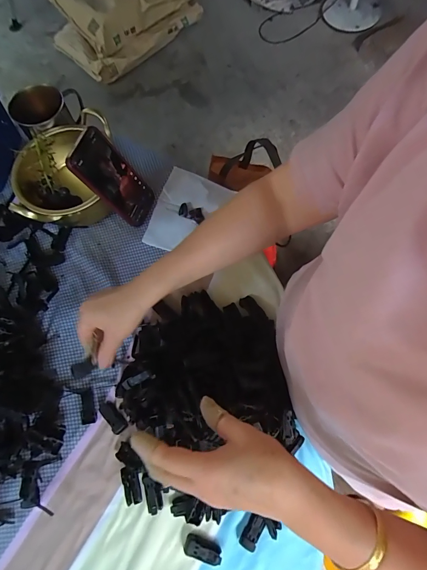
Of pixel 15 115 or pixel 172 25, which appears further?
pixel 172 25

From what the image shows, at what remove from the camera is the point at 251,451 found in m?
0.26

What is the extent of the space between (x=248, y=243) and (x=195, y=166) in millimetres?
1380

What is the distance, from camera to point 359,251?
231 millimetres

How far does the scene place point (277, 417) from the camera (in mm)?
418

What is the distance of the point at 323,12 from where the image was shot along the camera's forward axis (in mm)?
1965

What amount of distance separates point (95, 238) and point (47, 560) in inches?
18.30

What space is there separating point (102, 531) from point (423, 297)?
48.4cm

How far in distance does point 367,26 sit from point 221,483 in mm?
2559

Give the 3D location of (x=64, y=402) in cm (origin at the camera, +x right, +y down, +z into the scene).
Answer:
(-22.1, 17.4, 47.5)

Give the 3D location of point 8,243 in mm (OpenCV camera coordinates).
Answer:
(-361, -74, 562)

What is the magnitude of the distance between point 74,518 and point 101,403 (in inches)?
5.76

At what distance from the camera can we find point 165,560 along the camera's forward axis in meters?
0.41

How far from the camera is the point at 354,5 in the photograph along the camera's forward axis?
1933 mm

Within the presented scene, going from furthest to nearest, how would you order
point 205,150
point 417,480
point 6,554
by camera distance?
point 205,150 > point 6,554 > point 417,480

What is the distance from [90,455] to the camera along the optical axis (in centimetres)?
45.7

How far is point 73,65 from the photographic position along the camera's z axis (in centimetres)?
182.7

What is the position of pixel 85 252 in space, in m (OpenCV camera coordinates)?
(-0.223, -0.057, 0.557)

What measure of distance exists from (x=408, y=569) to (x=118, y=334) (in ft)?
1.07

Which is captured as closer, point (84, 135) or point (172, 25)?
point (84, 135)

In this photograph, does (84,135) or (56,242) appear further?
(56,242)

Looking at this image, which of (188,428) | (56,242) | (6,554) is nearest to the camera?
(188,428)

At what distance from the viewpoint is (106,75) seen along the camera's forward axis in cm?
177.7
